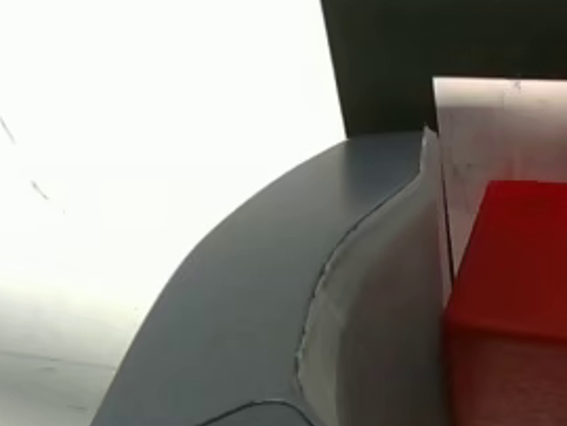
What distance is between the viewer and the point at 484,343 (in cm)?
11.5

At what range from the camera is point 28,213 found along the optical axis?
0.205 m

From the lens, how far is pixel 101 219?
19.6cm

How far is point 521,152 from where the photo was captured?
0.142 meters

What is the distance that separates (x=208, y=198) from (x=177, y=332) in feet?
0.301

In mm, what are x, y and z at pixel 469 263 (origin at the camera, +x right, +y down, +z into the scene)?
(28, 8, 123)

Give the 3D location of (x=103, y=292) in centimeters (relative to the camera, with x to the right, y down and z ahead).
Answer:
(-4.3, 2.0, 21.3)

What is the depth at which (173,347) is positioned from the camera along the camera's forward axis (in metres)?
0.087

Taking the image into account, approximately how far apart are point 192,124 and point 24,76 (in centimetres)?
3.6

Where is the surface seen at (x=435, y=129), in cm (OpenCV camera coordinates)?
(2.8, -1.5, 14.6)

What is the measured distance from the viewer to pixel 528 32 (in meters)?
0.128

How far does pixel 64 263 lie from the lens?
0.212m

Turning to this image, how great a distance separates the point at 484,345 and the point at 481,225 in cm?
2.2

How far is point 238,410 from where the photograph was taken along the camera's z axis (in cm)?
7.7

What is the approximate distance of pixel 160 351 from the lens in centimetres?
8.7

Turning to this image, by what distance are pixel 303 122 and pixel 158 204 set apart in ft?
0.147

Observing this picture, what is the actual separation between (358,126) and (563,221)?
0.145 ft

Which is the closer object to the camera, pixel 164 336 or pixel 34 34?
pixel 164 336

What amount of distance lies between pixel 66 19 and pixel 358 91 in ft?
0.189
